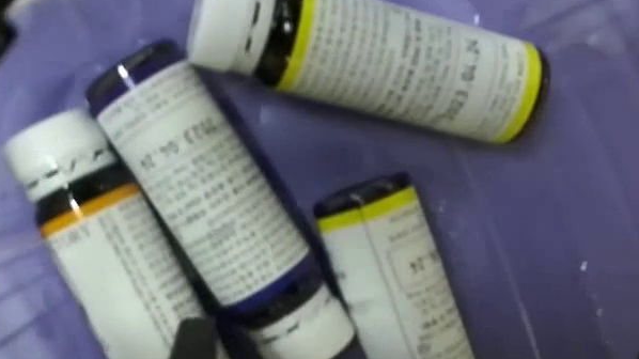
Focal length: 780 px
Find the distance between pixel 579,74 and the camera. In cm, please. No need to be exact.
approximately 21 centimeters

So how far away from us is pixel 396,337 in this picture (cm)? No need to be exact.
approximately 18 centimeters

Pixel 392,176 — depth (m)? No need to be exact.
approximately 0.18 meters

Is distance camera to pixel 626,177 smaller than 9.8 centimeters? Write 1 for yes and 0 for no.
0

